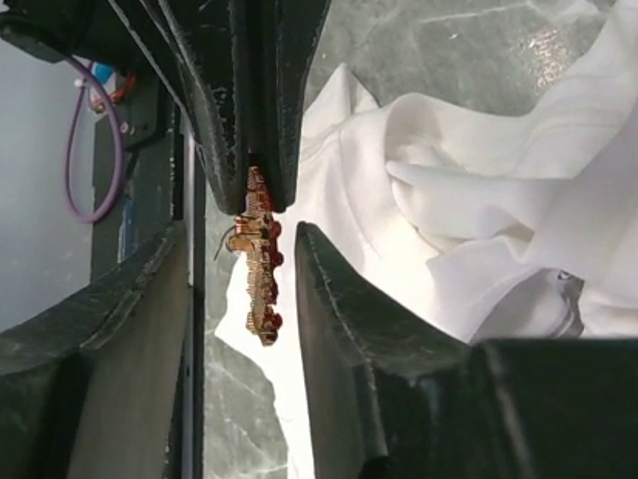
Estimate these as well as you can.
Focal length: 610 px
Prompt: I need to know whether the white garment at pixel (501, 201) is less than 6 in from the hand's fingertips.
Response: yep

